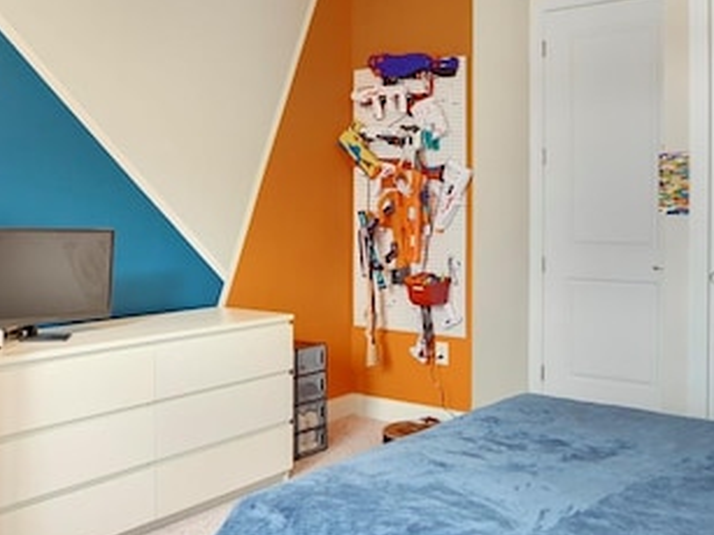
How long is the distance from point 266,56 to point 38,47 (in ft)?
4.51

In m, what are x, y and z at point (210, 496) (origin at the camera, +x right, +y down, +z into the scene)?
(-0.60, 0.93, 3.27)

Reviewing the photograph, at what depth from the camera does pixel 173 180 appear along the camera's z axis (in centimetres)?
371

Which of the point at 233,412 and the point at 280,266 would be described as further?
the point at 280,266

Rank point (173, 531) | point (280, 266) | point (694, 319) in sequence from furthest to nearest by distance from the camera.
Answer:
point (280, 266) > point (694, 319) > point (173, 531)

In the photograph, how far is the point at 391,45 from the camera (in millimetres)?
4578

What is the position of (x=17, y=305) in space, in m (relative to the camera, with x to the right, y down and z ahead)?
(-1.21, 0.13, 2.77)

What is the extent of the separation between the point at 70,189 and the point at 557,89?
9.63 ft

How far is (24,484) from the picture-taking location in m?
2.58

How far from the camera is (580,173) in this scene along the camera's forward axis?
4.71 m

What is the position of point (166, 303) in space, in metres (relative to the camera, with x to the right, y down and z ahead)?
(-0.90, 0.17, 3.71)

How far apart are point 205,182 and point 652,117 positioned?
8.27 feet

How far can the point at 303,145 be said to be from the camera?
4456mm

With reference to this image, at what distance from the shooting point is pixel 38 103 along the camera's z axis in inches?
123

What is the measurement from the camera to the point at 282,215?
4331 mm

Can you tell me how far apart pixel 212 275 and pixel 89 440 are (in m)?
1.31

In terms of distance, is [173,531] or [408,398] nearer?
[173,531]

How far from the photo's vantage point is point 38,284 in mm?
2844

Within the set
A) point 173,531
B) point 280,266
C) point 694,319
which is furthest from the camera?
point 280,266

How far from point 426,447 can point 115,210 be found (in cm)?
195

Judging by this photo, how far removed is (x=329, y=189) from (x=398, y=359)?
1.08m

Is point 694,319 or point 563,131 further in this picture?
point 563,131

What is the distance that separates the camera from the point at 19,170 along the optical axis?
3.07m
